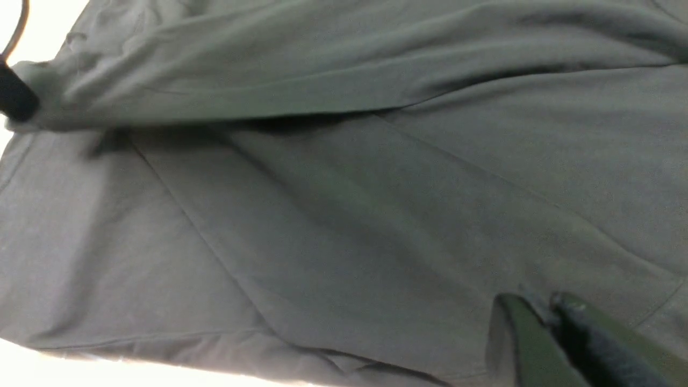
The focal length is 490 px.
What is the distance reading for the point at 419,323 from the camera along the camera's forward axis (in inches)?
12.56

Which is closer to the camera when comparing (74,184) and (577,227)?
(577,227)

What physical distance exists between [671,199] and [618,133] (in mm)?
55

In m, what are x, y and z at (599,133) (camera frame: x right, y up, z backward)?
(0.169, 0.048, -0.339)

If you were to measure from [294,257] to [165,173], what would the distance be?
142 mm

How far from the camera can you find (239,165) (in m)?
0.397

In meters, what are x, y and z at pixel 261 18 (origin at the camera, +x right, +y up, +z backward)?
(-0.086, 0.170, -0.453)

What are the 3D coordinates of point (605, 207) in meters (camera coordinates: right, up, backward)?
(0.164, -0.003, -0.319)

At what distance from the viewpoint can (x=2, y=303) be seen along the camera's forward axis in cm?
40.1

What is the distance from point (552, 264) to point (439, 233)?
0.245 ft

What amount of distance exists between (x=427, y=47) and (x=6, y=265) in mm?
399

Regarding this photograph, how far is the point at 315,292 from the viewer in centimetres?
34.2

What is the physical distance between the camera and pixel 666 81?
34.1 cm

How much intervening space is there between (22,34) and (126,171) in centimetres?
25.1

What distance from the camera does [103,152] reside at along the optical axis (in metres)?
0.436

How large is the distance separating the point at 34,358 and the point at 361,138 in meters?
0.303

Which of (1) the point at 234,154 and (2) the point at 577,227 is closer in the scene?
(2) the point at 577,227

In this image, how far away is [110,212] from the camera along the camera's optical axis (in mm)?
409

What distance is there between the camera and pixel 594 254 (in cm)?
31.0

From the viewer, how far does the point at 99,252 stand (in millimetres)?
397
